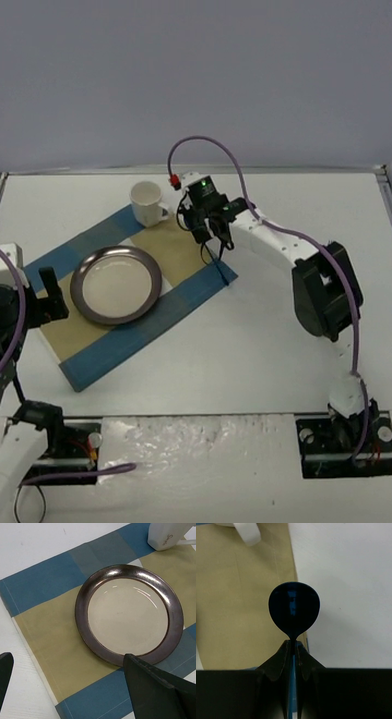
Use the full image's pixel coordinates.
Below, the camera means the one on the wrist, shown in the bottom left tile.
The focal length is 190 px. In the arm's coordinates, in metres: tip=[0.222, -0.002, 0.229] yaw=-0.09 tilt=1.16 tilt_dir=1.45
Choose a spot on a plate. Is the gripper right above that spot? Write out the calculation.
Plate: pixel (129, 615)
Where the gripper would land: (64, 675)
Gap right in the picture ≈ 0.134 m
Gap up in the picture ≈ 0.125 m
Picture right, in the arm's axes = (cos(yaw), sin(yaw)) = (cos(-0.09), sin(-0.09)) = (0.996, -0.090)
Picture up, in the arm's axes = (-sin(yaw), cos(yaw)) = (0.090, 0.996)
Move = gap right × picture right + gap up × picture up = 0.134 × (0.996, -0.090) + 0.125 × (0.090, 0.996) = (0.145, 0.112) m
Goal = tip + move = (0.222, -0.002) + (0.145, 0.112) = (0.367, 0.110) m
Length of the move = √(0.145² + 0.112²) = 0.183 m
Lined up (within 0.02 m)? 0.183 ≥ 0.02, so no
